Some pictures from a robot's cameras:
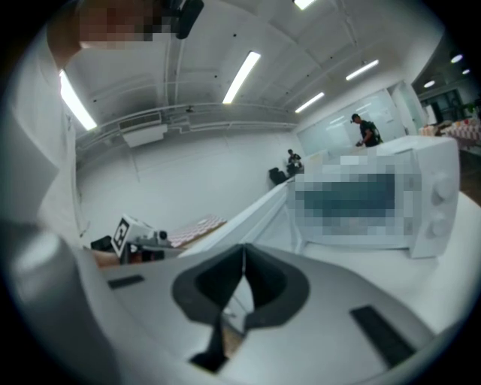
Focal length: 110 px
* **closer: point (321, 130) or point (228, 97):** point (228, 97)
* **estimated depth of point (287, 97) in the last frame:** 3.80 m
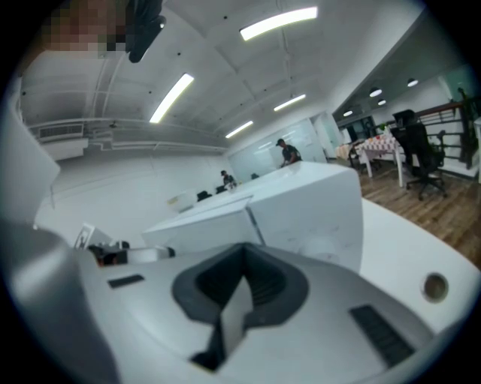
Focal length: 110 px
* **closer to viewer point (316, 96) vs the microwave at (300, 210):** the microwave at (300, 210)
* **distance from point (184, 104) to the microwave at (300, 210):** 4.23 m
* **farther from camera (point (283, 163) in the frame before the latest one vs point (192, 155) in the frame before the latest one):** point (283, 163) in the frame before the latest one
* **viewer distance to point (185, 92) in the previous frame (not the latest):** 2.22 m
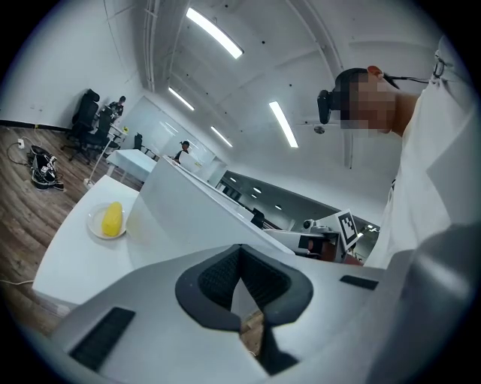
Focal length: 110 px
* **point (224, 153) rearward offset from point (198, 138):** 1.02 m
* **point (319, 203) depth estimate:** 2.83 m
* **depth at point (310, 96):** 1.85 m
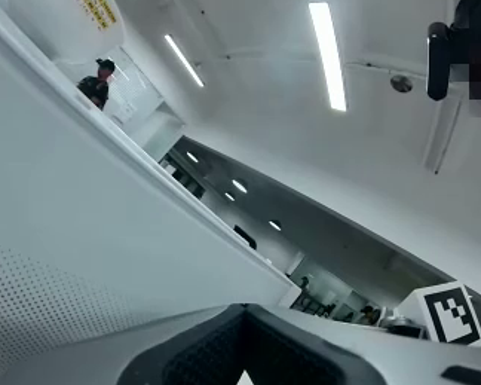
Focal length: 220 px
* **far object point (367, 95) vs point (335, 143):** point (335, 143)
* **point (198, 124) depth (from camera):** 5.73 m
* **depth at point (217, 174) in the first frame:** 3.22 m
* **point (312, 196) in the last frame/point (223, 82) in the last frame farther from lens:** point (223, 82) in the last frame
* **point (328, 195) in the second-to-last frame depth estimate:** 2.69 m
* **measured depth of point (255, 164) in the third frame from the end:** 5.56 m
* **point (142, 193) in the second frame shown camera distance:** 2.34 m
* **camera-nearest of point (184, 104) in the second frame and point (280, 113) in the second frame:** point (184, 104) in the second frame
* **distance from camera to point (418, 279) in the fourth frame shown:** 4.30 m
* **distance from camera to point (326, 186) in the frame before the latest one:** 2.80 m
